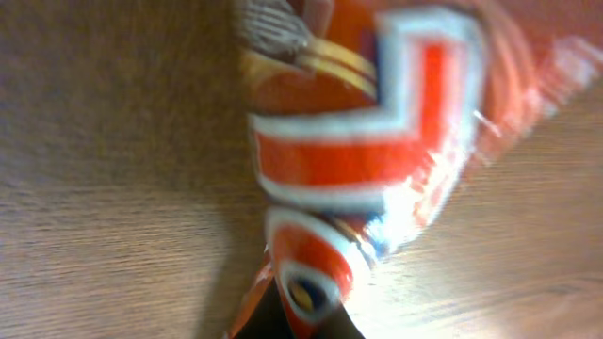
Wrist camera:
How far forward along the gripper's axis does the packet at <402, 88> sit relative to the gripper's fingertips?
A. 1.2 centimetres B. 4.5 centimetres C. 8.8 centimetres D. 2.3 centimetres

D

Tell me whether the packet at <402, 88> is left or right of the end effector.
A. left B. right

B

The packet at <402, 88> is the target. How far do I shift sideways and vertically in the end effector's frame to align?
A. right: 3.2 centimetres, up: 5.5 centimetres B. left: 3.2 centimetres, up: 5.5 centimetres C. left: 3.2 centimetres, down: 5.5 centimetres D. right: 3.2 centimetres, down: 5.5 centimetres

A

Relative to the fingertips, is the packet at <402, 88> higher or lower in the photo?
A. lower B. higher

B

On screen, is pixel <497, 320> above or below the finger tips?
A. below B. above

A

